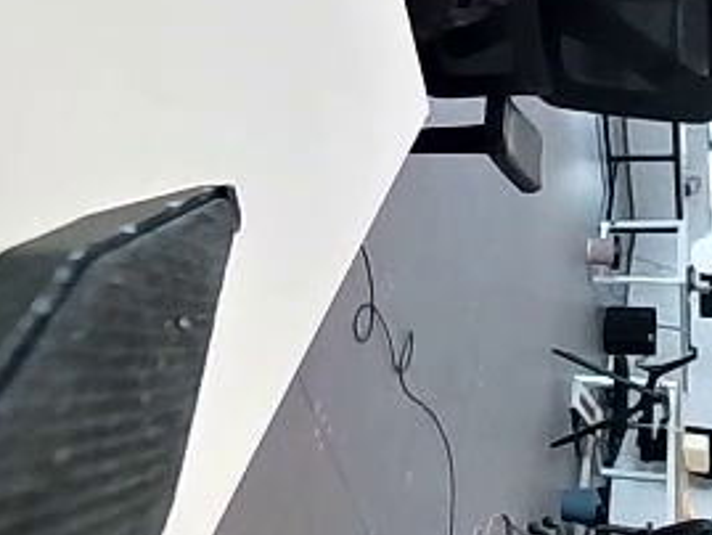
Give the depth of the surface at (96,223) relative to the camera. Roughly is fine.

8 centimeters, roughly.

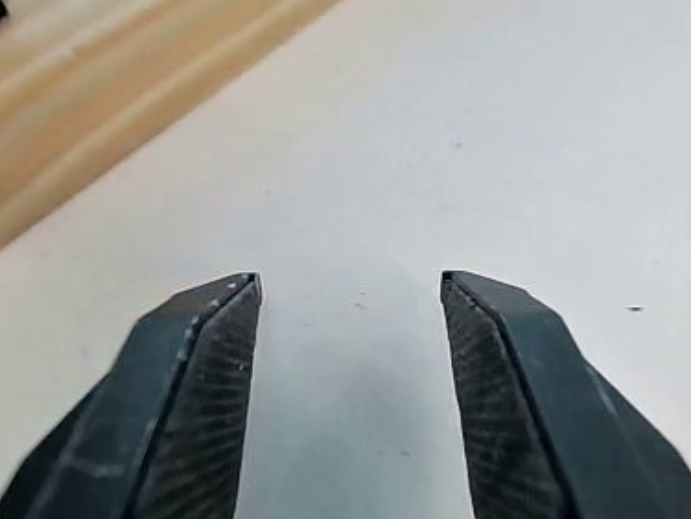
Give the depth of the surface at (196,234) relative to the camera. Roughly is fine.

12 centimeters, roughly.

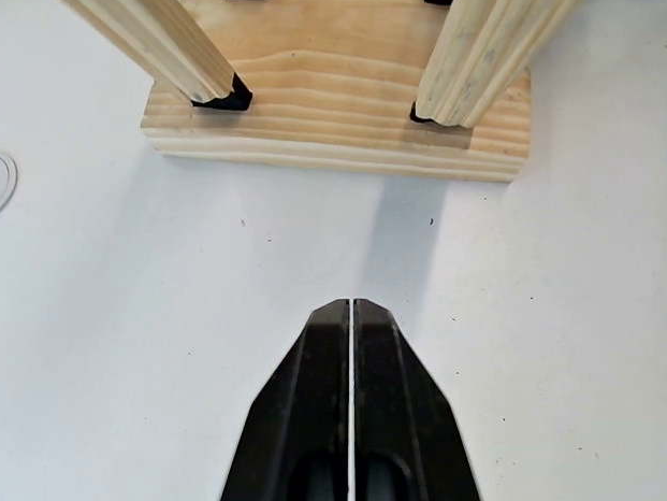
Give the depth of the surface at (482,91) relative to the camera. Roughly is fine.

15 centimeters, roughly.

